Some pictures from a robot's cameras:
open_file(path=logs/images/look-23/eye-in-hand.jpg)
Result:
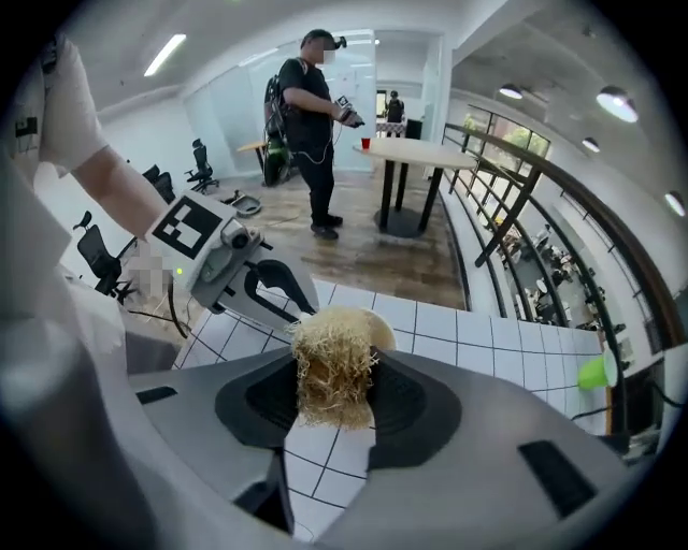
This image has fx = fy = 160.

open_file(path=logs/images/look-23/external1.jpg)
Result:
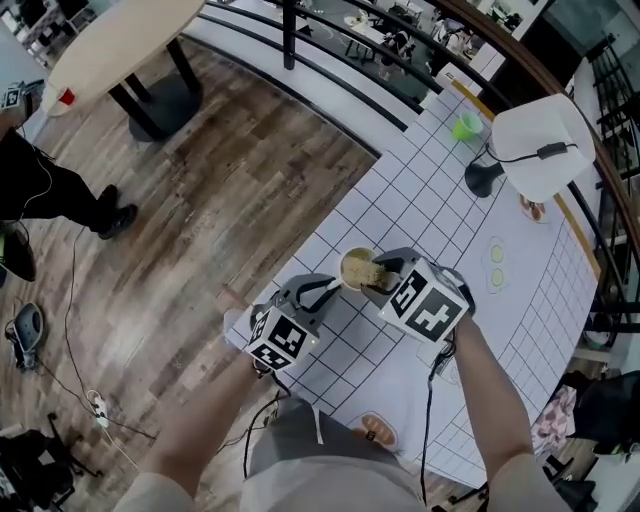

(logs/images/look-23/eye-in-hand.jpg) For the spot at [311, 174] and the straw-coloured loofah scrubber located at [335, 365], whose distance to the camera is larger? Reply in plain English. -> The spot at [311, 174], it's more distant.
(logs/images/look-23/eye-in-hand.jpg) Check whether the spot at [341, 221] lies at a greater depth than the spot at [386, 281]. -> yep
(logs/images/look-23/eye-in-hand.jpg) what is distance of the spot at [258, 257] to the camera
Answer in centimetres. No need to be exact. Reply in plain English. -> Roughly 17 cm.
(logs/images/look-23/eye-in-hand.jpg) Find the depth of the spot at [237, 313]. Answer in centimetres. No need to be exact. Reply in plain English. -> About 15 cm from the camera.
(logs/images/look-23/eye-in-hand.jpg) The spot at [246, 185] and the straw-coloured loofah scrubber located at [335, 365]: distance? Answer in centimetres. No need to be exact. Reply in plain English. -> Close to 352 cm.
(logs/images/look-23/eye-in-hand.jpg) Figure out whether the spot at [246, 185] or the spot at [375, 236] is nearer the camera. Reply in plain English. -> It looks like the spot at [375, 236] is nearer.
